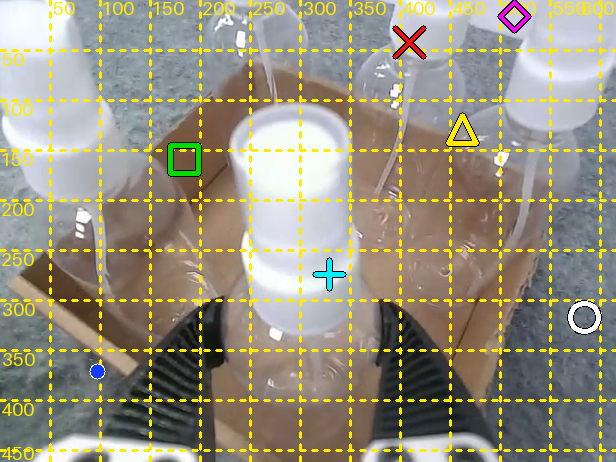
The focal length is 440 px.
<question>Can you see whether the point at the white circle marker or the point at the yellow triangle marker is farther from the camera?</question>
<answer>The point at the white circle marker</answer>
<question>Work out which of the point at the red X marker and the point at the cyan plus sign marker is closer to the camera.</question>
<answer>The point at the cyan plus sign marker</answer>
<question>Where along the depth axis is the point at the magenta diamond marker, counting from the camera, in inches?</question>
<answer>12.7 in</answer>
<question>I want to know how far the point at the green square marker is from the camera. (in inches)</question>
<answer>8.5 in</answer>
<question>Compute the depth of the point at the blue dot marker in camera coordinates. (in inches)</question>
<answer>7.6 in</answer>
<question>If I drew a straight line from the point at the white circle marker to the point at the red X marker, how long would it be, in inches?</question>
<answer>6.4 in</answer>
